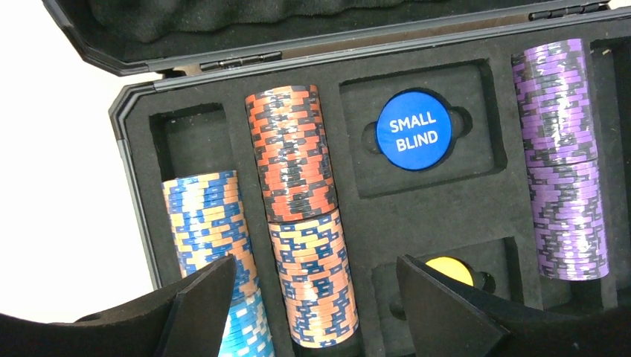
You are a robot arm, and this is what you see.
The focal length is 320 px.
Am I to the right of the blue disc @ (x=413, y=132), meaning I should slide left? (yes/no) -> no
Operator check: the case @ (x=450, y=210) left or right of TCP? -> right
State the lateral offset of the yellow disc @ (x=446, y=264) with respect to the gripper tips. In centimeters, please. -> 8.4 cm right
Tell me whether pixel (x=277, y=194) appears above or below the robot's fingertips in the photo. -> above
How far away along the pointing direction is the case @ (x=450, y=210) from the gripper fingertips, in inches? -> 1.7 in
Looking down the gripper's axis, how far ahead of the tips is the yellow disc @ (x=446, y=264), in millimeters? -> 34 mm
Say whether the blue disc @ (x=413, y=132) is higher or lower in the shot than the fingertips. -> higher
